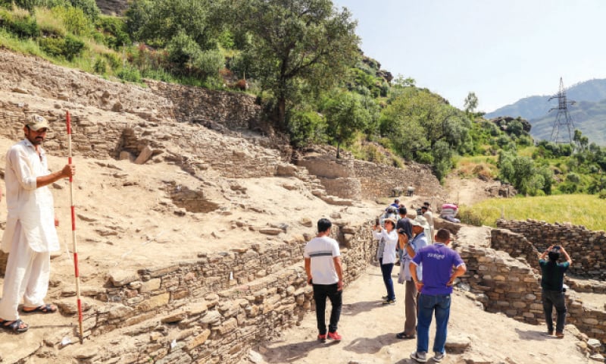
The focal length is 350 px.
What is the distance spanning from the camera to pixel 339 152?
23.5 metres

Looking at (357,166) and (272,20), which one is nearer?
(272,20)

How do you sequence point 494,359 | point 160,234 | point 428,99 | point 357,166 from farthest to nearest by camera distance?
point 428,99
point 357,166
point 160,234
point 494,359

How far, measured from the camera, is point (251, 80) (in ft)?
78.0

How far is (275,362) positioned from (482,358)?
3.09 meters

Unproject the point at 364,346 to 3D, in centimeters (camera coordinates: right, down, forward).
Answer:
(101, 270, 577)

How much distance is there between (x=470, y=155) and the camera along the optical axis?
5306cm

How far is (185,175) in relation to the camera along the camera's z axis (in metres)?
10.8

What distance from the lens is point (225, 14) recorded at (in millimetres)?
20641

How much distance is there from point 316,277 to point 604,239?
15.8 m

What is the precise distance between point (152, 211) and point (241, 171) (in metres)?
6.62

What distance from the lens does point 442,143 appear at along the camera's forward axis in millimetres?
37625

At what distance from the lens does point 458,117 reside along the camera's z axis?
49.5m

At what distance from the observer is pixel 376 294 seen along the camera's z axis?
8.44 metres

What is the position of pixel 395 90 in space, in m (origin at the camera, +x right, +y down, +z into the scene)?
(15.88, -15.75, 60.81)

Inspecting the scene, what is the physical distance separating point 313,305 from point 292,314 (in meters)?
0.83

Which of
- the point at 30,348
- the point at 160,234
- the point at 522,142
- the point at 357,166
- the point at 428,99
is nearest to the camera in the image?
the point at 30,348

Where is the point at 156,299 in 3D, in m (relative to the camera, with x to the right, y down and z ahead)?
(-2.02, 1.62, 4.86)

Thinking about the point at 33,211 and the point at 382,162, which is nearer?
the point at 33,211

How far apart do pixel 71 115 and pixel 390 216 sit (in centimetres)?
916

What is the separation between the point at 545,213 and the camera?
22125 mm

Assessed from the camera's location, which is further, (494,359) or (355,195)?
(355,195)

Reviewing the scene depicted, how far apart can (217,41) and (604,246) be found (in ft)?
82.8
